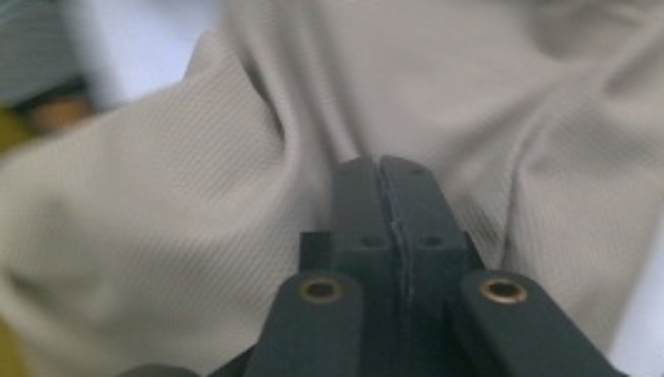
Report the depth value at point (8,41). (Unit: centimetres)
114.5 cm
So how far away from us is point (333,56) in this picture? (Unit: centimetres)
12.1 cm
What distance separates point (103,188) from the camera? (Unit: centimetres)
10.5 cm
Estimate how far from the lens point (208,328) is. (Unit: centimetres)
9.6 cm
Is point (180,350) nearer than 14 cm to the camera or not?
Yes
